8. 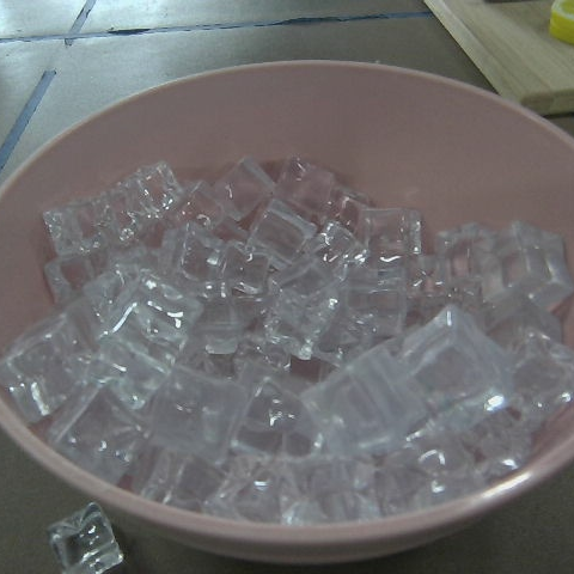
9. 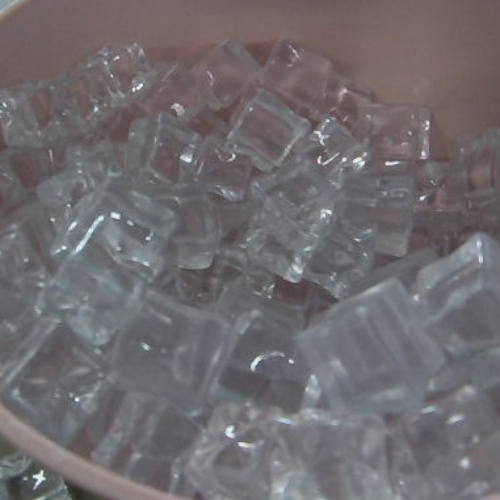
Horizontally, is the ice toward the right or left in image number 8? Left.
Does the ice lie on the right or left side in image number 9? Right.
